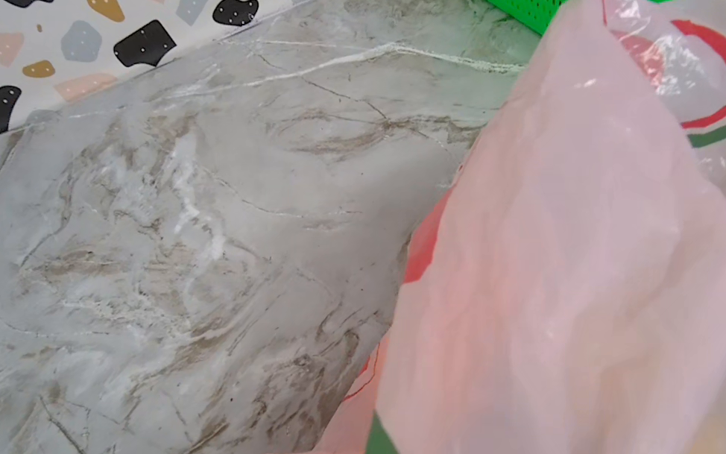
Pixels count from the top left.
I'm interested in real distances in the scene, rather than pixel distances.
The spot at (x=338, y=48) and the spot at (x=96, y=103) are 22.9 cm apart.
Between the spot at (x=15, y=270) and the spot at (x=338, y=48), the lens is nearest to the spot at (x=15, y=270).
Of the spot at (x=285, y=209) and the spot at (x=96, y=103), the camera is farther from the spot at (x=96, y=103).
The spot at (x=184, y=284) has a depth from the camera of 36.9 cm.
Seen from the camera, the spot at (x=228, y=271) lies at a depth of 37.1 cm.
The picture puts the spot at (x=14, y=195) at a depth of 44.9 cm.
